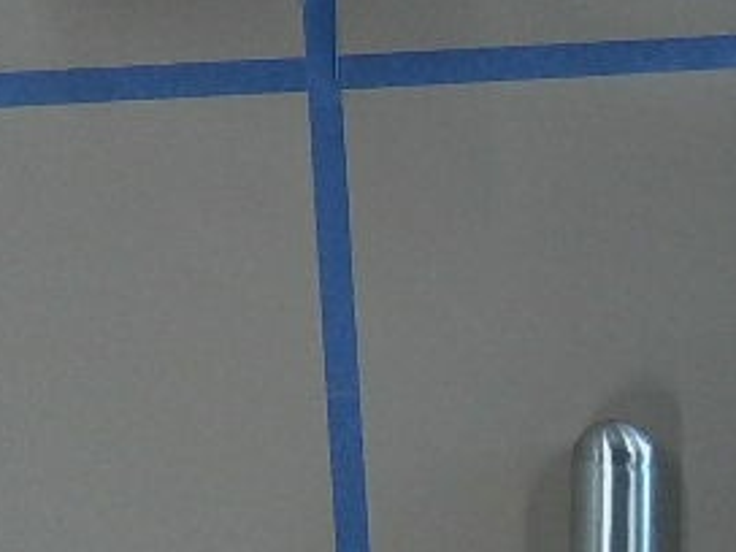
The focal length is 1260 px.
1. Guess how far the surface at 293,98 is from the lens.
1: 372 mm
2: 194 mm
1
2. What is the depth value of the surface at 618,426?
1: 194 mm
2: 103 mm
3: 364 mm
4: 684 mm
3
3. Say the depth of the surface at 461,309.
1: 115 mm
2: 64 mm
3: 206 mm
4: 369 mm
4
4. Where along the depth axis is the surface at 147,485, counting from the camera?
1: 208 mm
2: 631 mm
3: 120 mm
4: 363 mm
4
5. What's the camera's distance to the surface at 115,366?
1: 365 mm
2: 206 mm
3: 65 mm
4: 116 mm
1
